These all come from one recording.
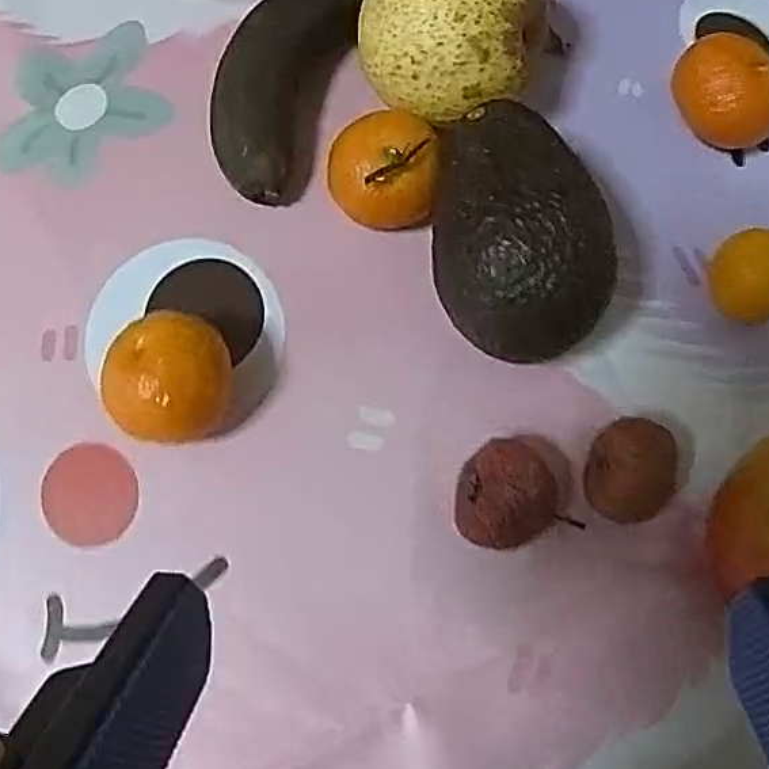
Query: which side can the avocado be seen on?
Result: Right.
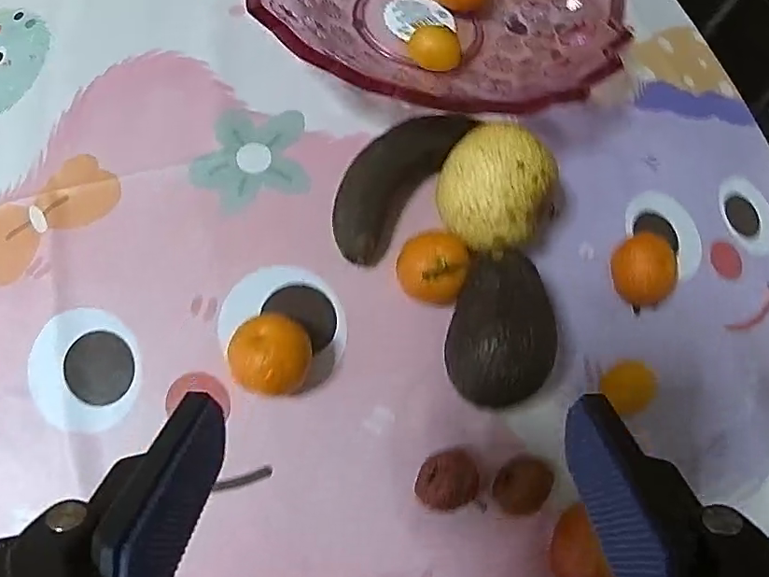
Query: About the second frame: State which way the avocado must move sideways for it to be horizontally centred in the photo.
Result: Left.
